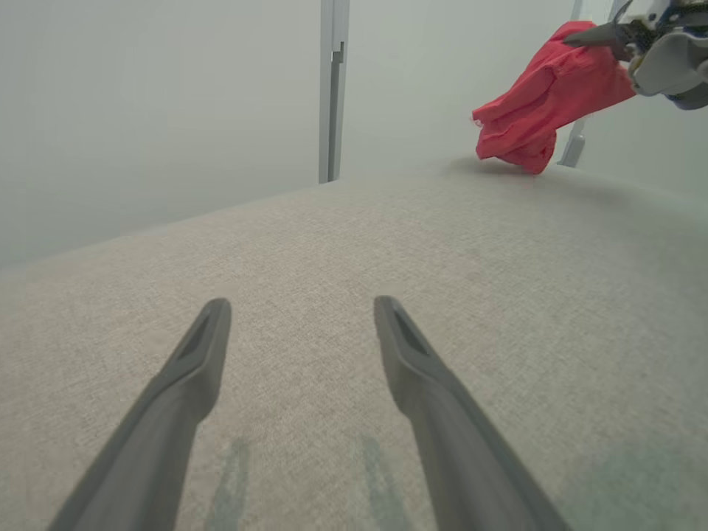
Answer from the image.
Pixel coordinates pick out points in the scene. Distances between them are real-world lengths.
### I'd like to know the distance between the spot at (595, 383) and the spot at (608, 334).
Roughly 4.3 centimeters in a straight line.

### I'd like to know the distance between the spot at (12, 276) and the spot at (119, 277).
Roughly 8.9 centimeters in a straight line.

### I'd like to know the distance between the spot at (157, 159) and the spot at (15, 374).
Roughly 47.5 centimeters in a straight line.

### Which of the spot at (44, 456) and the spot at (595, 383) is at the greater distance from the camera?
The spot at (595, 383) lies farther out.

